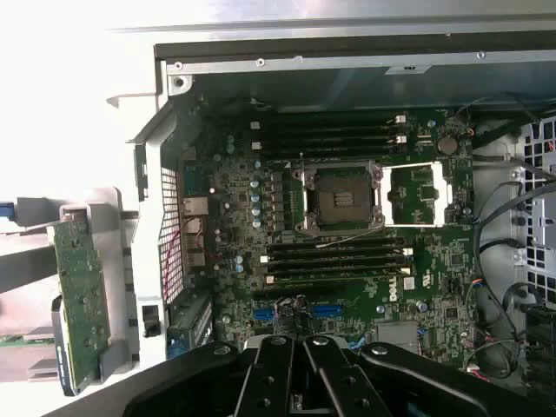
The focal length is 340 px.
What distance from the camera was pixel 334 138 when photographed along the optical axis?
35.6cm

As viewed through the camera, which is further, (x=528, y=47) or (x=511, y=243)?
(x=511, y=243)

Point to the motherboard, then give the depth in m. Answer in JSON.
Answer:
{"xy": [348, 260], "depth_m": 0.360}

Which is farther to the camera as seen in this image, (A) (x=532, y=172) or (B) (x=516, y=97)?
(A) (x=532, y=172)

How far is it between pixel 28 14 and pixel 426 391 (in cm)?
48.6

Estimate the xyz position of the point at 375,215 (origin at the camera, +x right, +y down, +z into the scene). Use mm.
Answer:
(103, 4, 358)

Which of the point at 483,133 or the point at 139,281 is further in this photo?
the point at 483,133

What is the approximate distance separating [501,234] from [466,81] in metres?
0.20

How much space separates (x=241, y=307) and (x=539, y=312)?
0.28 m

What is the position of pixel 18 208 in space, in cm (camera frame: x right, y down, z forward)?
(-25.0, -0.3, 32.6)

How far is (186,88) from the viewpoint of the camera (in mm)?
208

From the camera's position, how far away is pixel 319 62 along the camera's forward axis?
0.685 feet

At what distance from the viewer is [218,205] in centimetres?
35.6

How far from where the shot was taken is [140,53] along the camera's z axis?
0.20 m

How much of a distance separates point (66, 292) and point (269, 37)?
0.870 feet

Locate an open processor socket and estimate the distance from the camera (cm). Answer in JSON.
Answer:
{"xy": [339, 196], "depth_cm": 35.9}

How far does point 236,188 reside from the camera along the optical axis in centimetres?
35.7

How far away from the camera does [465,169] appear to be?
36.5 cm

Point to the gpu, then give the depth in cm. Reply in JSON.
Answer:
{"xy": [82, 296], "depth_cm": 31.4}

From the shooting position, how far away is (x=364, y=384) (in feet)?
0.27
